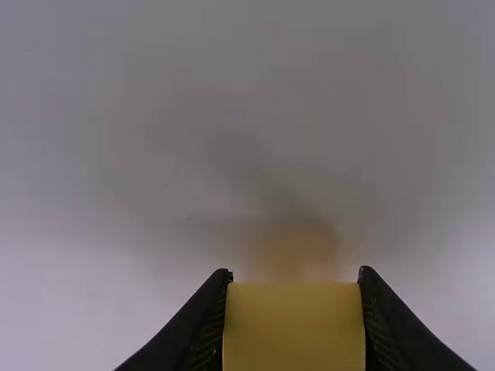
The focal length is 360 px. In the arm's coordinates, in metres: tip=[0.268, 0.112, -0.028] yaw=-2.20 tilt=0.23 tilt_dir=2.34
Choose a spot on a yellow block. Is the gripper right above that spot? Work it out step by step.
Yellow block: at (295, 327)
Going straight down, the gripper lands at: (293, 287)
Error right in the image ≈ 0.001 m
Error up in the image ≈ 0.005 m (as if seen from straight overhead; perspective puts the point's pixel below the landing spot)
Image right, in the arm's axes = (cos(yaw), sin(yaw)) = (cos(-2.20), sin(-2.20)) = (-0.589, -0.808)
Image up, in the arm's axes = (-sin(yaw), cos(yaw)) = (0.808, -0.589)
Move = error right · image right + error up · image up = 0.001 · (-0.589, -0.808) + 0.005 · (0.808, -0.589) = (0.003, -0.004) m
New position = tip + move = (0.268, 0.112) + (0.003, -0.004) = (0.271, 0.108) m
Distance to move = √(0.003² + (-0.004)²) = 0.005 m
Lined up (within 0.02 m)? 0.005 < 0.02, so yes
